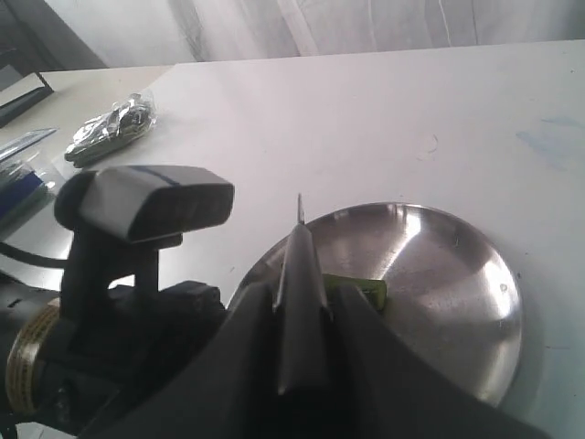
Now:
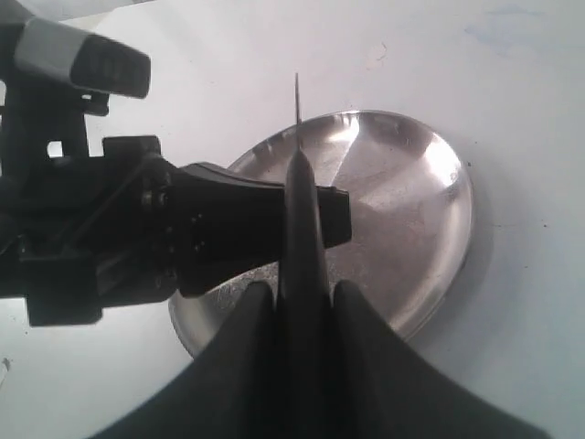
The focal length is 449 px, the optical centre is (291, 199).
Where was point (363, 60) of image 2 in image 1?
[415, 150]
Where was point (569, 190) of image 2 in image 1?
out of view
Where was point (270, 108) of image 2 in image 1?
[321, 185]
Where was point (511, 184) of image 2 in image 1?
[561, 304]
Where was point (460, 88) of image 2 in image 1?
[511, 194]
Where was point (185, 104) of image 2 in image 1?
[238, 168]
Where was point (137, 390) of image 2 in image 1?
out of view
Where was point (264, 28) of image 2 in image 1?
[319, 103]
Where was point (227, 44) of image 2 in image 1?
[282, 113]
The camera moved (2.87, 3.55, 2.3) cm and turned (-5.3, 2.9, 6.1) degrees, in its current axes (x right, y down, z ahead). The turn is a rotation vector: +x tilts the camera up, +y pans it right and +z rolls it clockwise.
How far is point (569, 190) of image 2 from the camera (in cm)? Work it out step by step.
In image 1: out of view, so can't triangulate
Depth by eye ~ 30.5 cm
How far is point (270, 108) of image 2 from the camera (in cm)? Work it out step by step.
In image 1: (321, 185)
Lens distortion: small
Corrected for the turn = (321, 185) rotated by (5.3, -2.9, -6.1) degrees = (295, 141)
Disparity in y = 141 - 108 = 33 px
Pixels from centre = 141 - 199 = -58 px
Depth = (focal length * move down - pixels from centre * move ahead) / disparity = (449 * 3.55 - (-58) * 2.3) / 33 = (1593.95 - (-133.4)) / 33 = 1727.35 / 33 = 52.3 cm
